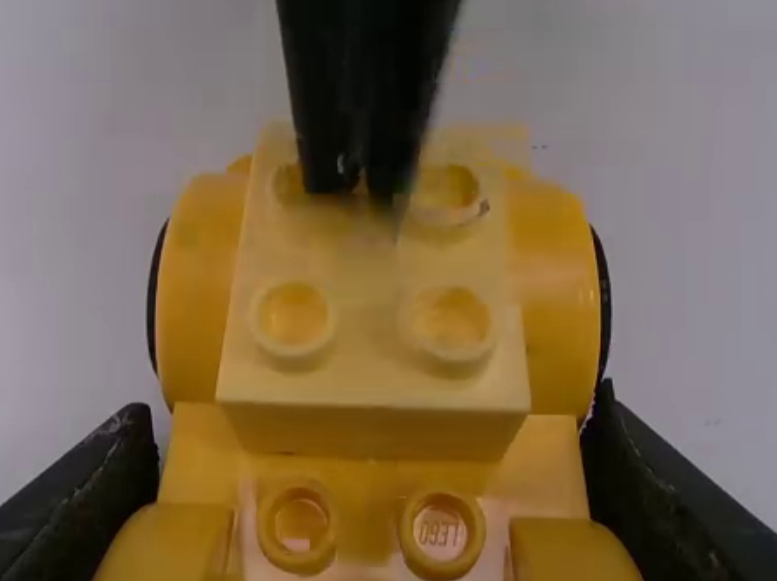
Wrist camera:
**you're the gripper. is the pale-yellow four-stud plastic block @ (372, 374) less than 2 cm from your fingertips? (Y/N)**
N

